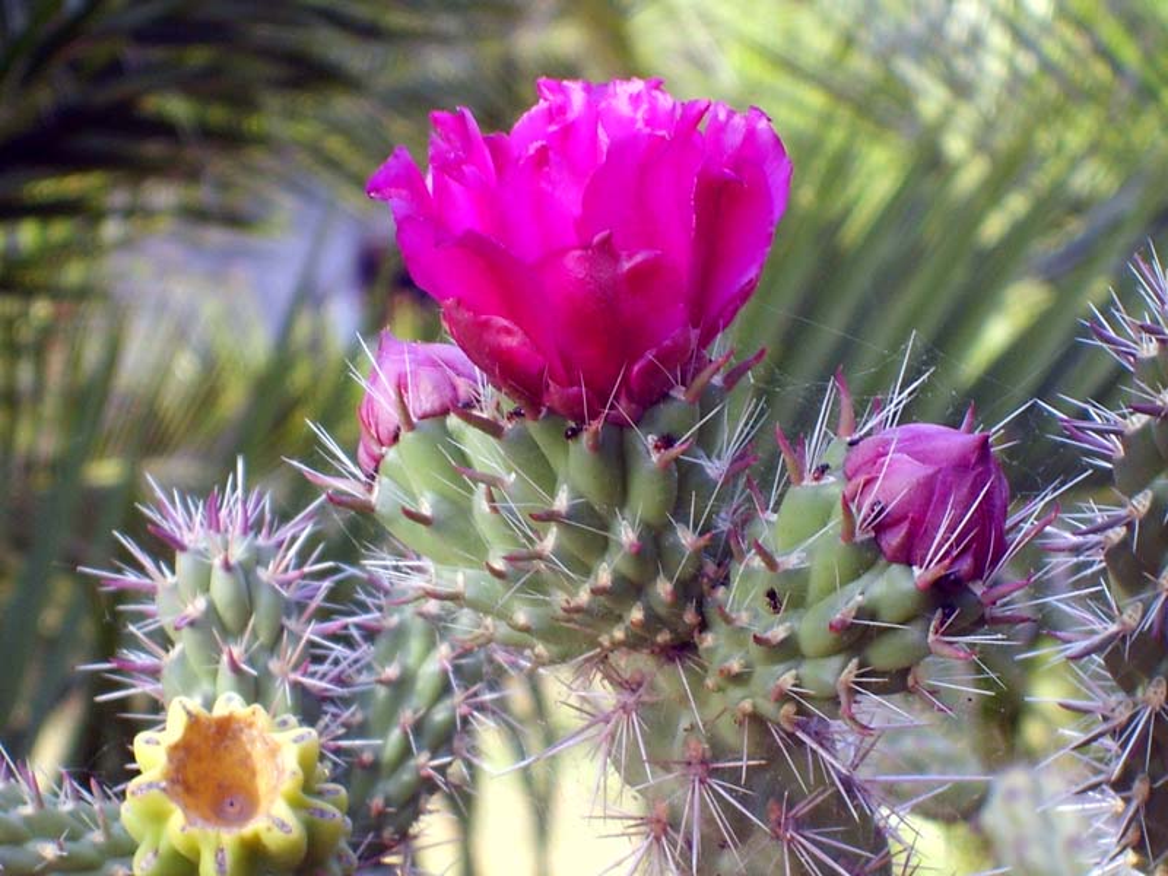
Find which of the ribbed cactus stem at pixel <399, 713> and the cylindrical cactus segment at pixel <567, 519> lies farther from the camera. the ribbed cactus stem
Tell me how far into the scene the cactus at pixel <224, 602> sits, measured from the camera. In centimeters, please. approximately 29.8 cm
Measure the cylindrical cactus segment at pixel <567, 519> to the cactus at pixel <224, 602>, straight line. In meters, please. approximately 0.073 m
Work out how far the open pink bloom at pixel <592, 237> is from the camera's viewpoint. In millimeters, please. approximately 236 mm
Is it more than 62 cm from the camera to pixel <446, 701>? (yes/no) no
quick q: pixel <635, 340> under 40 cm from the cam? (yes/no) yes
